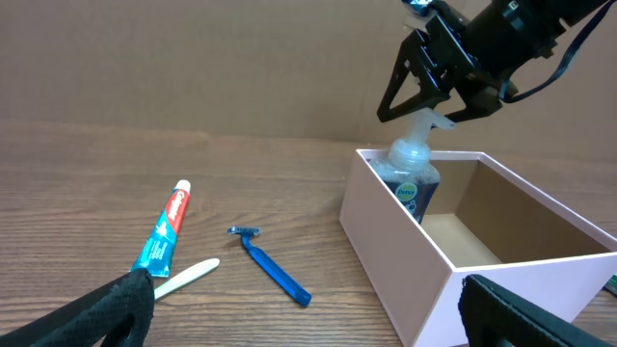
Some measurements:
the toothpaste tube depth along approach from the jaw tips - 16.7 centimeters.
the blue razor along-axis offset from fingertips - 21.7 centimeters.
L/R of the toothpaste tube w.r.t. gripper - Left.
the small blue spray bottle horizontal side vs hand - Right.
